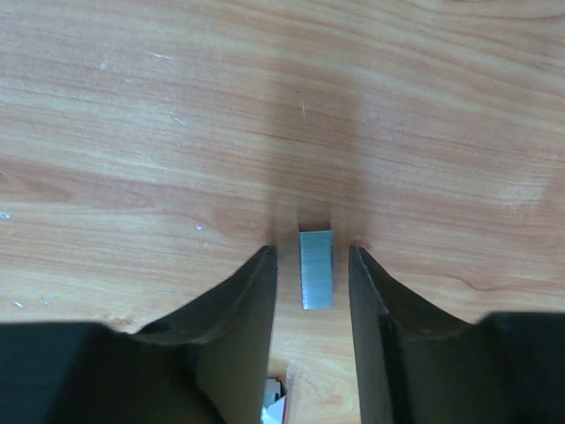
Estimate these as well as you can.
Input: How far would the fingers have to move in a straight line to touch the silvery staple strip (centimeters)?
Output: 0.6 centimeters
